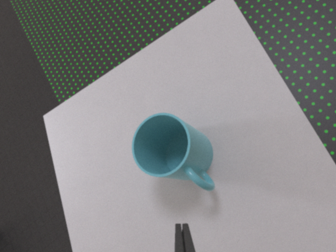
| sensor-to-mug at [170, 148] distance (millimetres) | 450 |
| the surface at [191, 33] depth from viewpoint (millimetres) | 487 |
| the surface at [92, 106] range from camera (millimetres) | 546 |
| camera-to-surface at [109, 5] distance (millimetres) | 589 |
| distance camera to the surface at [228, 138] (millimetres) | 418 |
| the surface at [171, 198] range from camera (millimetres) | 435 |
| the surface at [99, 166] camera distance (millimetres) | 507 |
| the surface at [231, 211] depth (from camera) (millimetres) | 393 |
